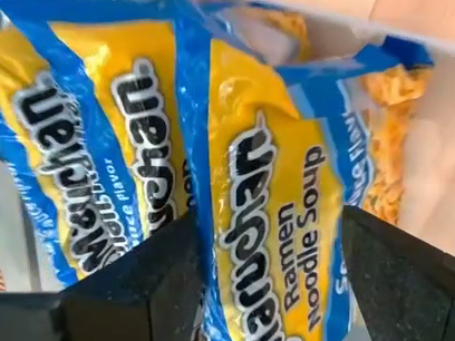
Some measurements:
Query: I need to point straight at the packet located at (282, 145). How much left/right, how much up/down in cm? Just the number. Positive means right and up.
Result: [0.1, 2.7]
